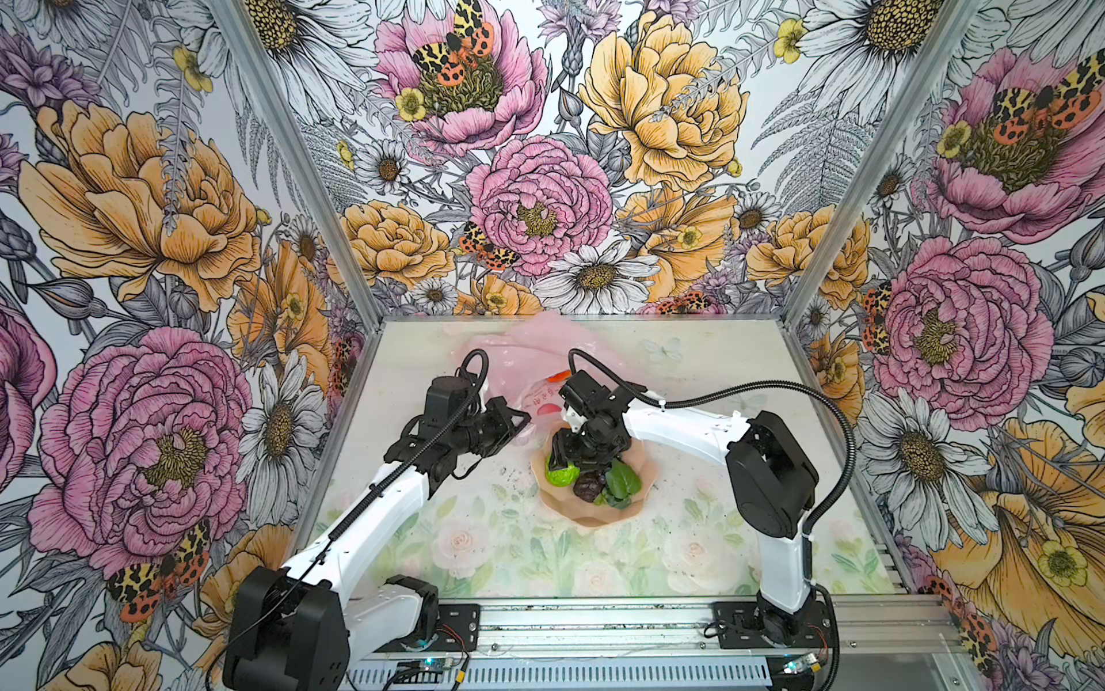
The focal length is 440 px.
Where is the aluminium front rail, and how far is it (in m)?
(598, 631), 0.762 m
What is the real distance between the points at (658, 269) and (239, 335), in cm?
93.2
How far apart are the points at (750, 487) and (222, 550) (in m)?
0.824
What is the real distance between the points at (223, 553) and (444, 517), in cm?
35.9
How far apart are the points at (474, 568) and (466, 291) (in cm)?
71.3
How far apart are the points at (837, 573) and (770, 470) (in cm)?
49.6
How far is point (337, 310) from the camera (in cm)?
110.0
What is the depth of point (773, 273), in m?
1.188
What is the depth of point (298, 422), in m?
0.931
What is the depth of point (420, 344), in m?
1.170
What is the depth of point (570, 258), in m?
1.139
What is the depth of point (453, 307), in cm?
126.9
